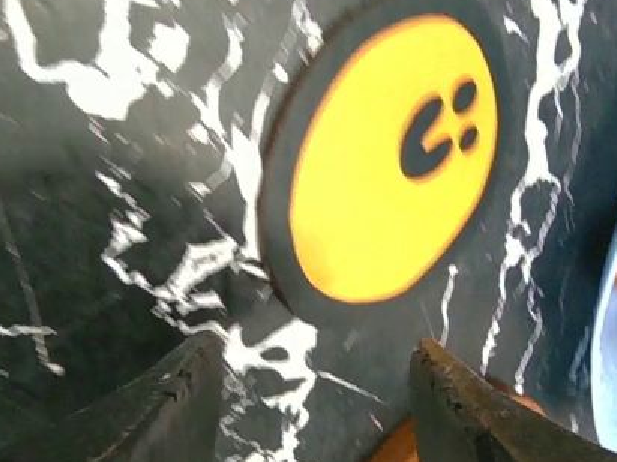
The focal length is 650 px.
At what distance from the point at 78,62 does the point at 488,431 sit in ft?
0.304

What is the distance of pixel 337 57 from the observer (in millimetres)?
149

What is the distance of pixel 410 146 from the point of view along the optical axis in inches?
6.71

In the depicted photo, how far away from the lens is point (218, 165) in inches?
5.56

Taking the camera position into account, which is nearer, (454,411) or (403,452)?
(454,411)

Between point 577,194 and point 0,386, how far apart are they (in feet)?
0.616

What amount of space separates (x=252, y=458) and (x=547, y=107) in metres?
0.136

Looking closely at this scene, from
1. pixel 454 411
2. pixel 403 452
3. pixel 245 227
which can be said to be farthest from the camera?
pixel 403 452

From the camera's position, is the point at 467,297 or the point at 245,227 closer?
the point at 245,227

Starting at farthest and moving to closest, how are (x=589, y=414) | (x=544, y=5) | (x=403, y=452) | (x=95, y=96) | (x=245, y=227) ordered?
(x=589, y=414) → (x=403, y=452) → (x=544, y=5) → (x=245, y=227) → (x=95, y=96)

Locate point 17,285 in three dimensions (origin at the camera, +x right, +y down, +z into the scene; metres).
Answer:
(-0.056, 0.011, 0.125)

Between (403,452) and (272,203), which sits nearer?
(272,203)

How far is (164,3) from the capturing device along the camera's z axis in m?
0.123

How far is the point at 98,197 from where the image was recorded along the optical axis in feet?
0.421

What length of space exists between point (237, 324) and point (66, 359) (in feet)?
0.134

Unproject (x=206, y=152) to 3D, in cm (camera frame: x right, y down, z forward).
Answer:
(-2.1, -1.6, 13.9)

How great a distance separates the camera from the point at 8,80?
113mm

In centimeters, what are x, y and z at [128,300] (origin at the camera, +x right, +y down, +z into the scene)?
(-3.9, 1.5, 14.0)

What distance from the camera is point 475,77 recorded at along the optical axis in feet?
0.575

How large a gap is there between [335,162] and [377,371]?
7.3 centimetres

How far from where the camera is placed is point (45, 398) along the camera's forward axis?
0.448ft

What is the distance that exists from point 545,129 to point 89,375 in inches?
5.93

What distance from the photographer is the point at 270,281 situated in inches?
6.31
